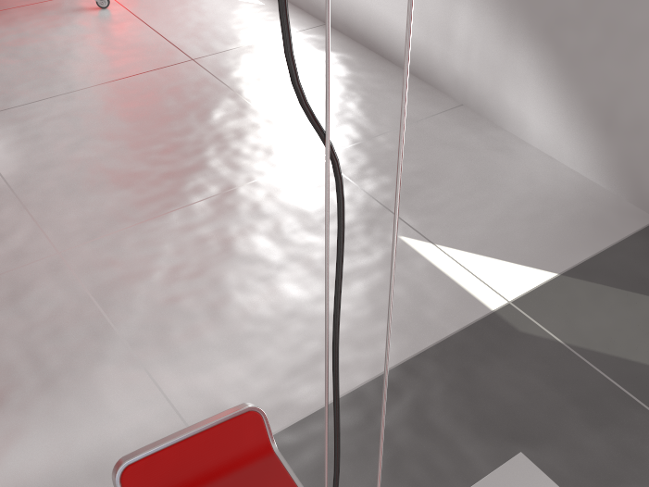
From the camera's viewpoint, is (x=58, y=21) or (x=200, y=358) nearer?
(x=200, y=358)

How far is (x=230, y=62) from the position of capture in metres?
5.59

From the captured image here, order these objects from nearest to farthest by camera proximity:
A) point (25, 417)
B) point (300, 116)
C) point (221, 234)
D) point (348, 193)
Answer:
point (25, 417) → point (221, 234) → point (348, 193) → point (300, 116)

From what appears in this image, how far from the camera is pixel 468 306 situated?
3663 mm

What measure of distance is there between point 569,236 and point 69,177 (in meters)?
2.64

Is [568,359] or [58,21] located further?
[58,21]

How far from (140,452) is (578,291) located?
2388 millimetres

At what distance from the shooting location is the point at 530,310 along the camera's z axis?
364cm

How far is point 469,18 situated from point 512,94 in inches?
20.7

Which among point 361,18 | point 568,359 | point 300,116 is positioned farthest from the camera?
point 361,18

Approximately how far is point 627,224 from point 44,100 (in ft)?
11.5

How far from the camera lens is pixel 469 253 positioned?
397cm

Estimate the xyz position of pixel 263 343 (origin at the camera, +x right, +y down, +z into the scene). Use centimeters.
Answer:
(-26, 42, 349)

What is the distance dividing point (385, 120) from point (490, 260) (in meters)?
1.41

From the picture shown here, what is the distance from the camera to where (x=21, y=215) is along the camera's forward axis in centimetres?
421

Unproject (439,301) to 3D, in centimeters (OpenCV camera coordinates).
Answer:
(52, 26, 369)

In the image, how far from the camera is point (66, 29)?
236 inches

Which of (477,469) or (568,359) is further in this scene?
(568,359)

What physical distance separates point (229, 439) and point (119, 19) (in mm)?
4733

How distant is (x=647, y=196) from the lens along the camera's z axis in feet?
13.8

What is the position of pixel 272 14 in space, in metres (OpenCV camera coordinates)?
(-0.39, -1.74, 6.25)

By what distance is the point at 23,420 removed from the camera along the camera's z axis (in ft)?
10.4

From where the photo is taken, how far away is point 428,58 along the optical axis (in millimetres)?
5277
